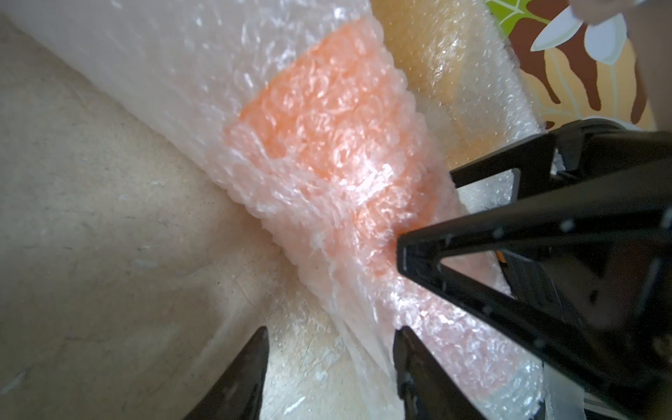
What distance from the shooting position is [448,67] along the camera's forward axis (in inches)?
7.77

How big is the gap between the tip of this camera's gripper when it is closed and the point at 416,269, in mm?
43

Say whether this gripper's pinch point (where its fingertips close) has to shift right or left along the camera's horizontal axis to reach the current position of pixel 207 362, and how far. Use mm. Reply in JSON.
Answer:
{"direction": "left", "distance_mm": 56}

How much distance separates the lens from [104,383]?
0.084 m

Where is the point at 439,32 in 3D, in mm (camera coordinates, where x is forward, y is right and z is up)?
(189, 84, 132)

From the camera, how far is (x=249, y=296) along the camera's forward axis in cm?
12.0

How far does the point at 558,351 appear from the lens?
0.069 m

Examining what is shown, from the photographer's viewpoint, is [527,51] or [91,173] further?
[527,51]

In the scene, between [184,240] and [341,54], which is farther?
[184,240]

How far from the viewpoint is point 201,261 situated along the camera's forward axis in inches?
4.33

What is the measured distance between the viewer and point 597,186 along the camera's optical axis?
6.1 cm

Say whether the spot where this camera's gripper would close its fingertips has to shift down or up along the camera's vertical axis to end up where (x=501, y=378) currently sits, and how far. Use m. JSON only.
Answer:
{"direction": "down", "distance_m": 0.029}

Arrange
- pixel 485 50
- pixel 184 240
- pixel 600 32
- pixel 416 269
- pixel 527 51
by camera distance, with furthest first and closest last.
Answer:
pixel 527 51 > pixel 600 32 > pixel 485 50 > pixel 184 240 > pixel 416 269

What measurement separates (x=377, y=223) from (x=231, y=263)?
76mm

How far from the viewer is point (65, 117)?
0.296 feet

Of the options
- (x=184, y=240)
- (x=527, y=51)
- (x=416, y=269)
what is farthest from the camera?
(x=527, y=51)

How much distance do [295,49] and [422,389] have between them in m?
0.104

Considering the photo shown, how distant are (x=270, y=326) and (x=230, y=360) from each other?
0.073 ft

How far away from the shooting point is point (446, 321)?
107mm

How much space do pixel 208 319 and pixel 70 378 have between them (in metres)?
0.042

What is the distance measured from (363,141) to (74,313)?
0.116 metres

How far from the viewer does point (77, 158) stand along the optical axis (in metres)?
0.090

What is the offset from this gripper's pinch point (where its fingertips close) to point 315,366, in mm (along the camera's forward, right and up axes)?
(40, -11, -35)

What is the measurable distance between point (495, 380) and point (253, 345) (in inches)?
4.65

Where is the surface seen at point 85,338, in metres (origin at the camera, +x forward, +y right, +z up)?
(0.083, -0.088, -0.044)

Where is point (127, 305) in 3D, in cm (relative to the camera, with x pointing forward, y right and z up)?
(9.1, -8.0, -3.6)
